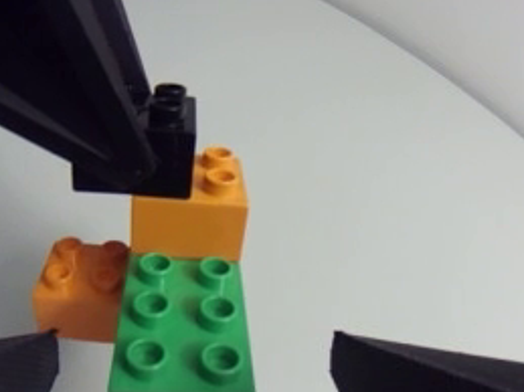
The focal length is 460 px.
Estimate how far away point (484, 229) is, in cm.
38.1
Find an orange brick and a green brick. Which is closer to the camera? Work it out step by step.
Orange brick: at (185, 227), depth ~ 12.4 cm
Green brick: at (181, 388), depth ~ 9.1 cm
Compare the depths: 9.1 < 12.4
Answer: green brick
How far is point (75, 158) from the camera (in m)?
0.10
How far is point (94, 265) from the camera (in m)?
0.15
